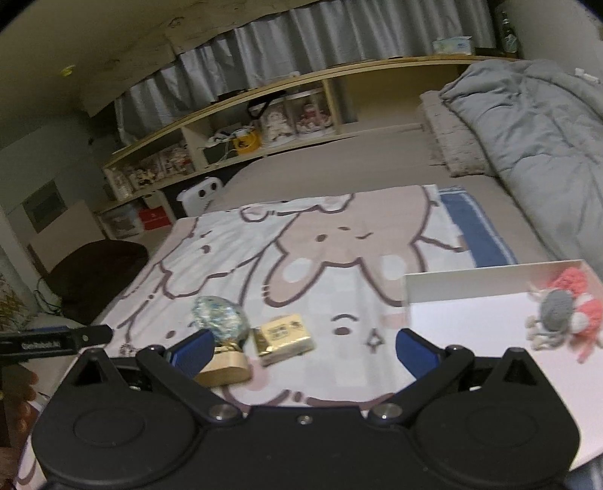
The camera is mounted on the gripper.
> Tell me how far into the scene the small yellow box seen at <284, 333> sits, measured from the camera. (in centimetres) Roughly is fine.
36 centimetres
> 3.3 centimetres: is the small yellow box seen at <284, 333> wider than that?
yes
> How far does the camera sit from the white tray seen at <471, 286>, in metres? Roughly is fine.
0.33 metres
